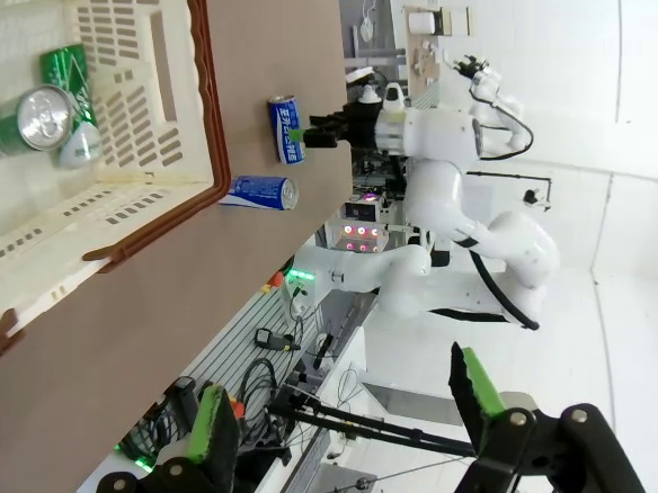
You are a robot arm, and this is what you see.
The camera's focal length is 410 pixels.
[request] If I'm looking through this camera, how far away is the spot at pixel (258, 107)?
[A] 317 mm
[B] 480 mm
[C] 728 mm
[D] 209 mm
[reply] C
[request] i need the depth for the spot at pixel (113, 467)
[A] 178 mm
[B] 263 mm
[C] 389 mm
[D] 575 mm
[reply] D
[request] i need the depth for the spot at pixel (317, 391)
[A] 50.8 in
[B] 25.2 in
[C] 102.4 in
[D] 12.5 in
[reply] A
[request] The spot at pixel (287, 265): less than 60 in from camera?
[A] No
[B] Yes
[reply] B
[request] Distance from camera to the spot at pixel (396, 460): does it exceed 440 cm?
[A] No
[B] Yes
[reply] A
